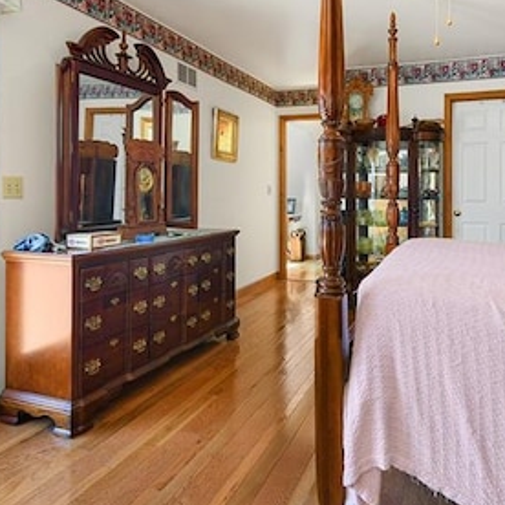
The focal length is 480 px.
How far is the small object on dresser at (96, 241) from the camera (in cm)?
239.6
